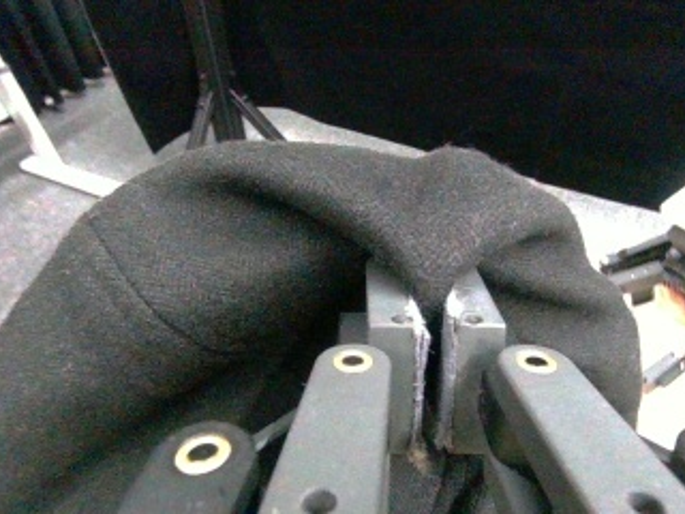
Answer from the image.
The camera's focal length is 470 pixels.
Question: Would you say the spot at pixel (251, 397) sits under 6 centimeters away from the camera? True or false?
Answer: false

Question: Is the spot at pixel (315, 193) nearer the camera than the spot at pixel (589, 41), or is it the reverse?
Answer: spot at pixel (315, 193)

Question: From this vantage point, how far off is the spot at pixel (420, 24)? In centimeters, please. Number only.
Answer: 121.5

